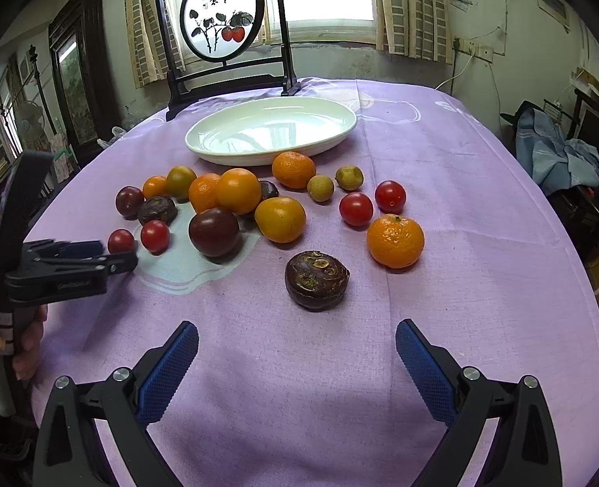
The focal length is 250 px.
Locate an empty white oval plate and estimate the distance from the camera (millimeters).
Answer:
(271, 131), 358 millimeters

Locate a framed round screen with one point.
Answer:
[221, 21]

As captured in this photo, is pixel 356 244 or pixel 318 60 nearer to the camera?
pixel 356 244

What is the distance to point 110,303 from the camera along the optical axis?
0.549 ft

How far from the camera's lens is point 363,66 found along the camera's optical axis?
0.913 metres

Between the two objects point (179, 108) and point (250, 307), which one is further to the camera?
point (179, 108)

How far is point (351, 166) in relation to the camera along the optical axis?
0.234 metres

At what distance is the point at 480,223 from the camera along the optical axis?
19.0cm

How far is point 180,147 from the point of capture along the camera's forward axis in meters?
0.375

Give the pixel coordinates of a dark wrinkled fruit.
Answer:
(316,280)

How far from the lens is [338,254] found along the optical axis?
0.612ft

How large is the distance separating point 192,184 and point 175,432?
0.203 metres

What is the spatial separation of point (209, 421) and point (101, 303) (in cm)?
15.3

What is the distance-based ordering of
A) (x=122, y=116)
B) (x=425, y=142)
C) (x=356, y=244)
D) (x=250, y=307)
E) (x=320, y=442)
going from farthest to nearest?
(x=122, y=116) > (x=425, y=142) > (x=356, y=244) > (x=250, y=307) > (x=320, y=442)

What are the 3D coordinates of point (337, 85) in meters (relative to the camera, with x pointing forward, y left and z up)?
(0.540, -0.099, 0.415)

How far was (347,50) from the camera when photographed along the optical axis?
0.866 meters

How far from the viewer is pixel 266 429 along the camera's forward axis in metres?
0.105

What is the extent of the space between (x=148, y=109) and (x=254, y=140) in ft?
4.784

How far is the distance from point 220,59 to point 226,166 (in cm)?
44.5

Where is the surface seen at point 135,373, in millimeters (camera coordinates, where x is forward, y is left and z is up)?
(63, 58, -45)

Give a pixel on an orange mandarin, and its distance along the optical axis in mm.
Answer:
(394, 240), 158 mm
